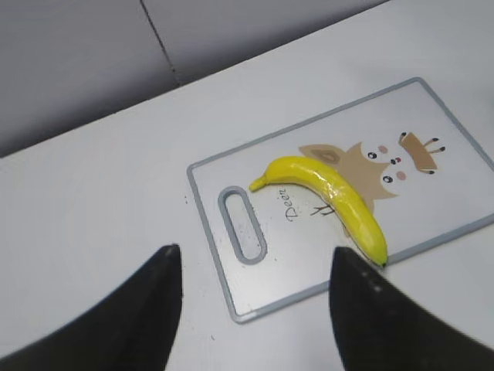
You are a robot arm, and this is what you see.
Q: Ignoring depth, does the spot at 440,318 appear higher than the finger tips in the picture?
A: No.
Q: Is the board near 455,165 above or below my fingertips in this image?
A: Above.
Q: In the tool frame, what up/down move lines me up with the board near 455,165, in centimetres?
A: 8.4 cm down.
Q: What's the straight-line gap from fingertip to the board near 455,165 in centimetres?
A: Approximately 43.9 cm.
